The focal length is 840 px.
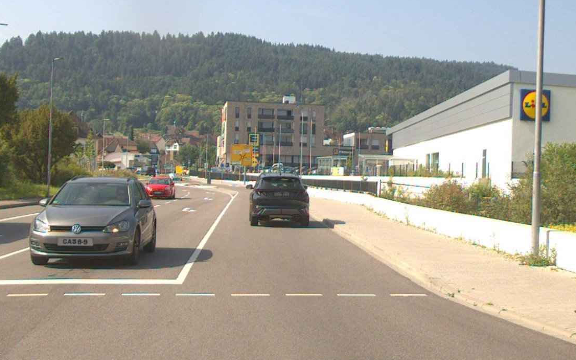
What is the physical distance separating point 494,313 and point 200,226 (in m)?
16.8

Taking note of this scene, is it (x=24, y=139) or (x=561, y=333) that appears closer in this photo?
(x=561, y=333)

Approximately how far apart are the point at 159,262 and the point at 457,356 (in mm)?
8614

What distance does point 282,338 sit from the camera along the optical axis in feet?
26.1

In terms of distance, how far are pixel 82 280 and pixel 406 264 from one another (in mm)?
5605

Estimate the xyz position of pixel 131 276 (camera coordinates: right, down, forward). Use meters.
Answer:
(-2.37, 1.39, 12.85)

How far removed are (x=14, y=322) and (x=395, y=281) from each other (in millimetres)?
5709

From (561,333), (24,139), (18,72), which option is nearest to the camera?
(561,333)

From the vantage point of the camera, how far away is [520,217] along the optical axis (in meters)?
19.3

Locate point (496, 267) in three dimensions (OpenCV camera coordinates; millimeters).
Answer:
(3344, 1344, 13494)

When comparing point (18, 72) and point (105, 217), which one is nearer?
point (105, 217)

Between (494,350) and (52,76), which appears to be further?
(52,76)

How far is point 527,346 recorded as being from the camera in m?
7.71

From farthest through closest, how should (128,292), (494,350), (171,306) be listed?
(128,292), (171,306), (494,350)

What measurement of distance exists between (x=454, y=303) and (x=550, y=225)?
691 centimetres

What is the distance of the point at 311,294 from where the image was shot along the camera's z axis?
1095 cm

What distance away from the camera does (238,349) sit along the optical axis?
7539mm

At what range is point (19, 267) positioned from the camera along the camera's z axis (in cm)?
1414

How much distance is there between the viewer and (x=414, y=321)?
903 centimetres

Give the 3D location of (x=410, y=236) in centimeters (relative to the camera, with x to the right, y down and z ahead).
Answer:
(297, 130, 2036)

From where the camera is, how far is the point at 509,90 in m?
55.4

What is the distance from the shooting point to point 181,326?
865cm

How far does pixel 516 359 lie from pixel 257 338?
2403 millimetres
